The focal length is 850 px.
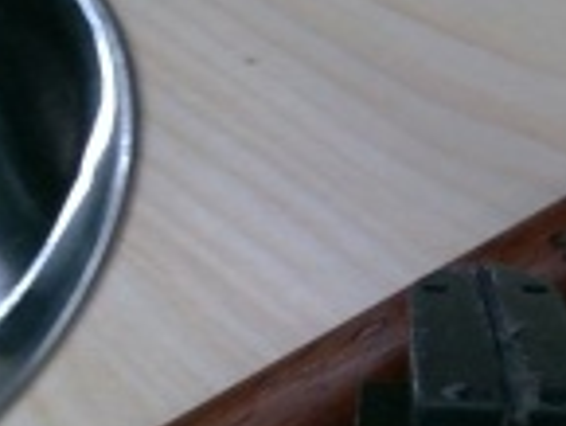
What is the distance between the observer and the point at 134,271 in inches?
5.64

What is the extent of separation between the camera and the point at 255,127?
0.16 meters

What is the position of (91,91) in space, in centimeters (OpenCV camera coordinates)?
(-3.4, -2.1, 16.0)

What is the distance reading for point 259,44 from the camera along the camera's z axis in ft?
0.55

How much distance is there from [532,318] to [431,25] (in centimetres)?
9.0

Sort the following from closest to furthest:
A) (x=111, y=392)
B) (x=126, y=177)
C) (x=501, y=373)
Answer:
(x=501, y=373) < (x=111, y=392) < (x=126, y=177)

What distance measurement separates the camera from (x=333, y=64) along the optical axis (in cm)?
16.1

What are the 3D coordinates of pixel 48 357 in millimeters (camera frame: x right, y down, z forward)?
(-36, 23, 136)

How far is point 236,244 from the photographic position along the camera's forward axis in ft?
0.47

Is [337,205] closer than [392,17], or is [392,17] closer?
[337,205]

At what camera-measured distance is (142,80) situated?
16.5cm

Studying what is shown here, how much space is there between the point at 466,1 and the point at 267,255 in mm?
66

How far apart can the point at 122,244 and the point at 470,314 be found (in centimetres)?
7.4

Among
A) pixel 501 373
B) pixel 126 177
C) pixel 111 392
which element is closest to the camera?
pixel 501 373

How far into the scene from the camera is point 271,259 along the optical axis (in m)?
0.14

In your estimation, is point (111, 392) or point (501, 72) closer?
point (111, 392)

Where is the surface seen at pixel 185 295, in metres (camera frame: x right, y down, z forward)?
(-0.015, 0.013, 0.139)

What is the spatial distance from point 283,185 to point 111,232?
1.17 inches

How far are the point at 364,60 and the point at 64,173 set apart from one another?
5.8cm

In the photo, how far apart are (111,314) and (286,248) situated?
0.03 metres

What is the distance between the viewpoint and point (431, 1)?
0.17 m

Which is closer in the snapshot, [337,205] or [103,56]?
[337,205]

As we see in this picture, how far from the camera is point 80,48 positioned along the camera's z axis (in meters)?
0.17
